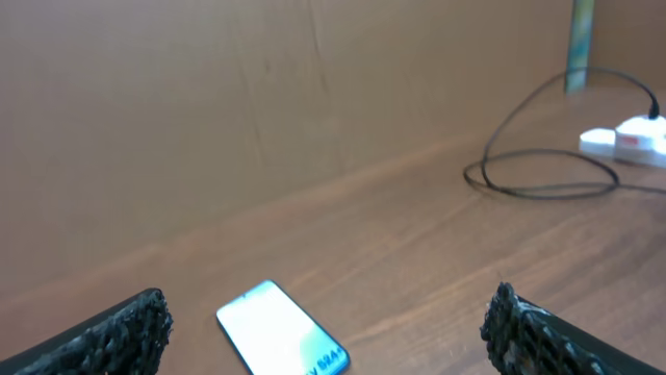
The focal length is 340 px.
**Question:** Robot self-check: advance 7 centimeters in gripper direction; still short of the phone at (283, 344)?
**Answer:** Yes

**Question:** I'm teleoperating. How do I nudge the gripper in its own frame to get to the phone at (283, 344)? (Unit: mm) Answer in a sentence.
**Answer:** In the end effector's own frame, reaching the phone at (283, 344) takes a move of 46 millimeters left, 194 millimeters down and 145 millimeters forward.

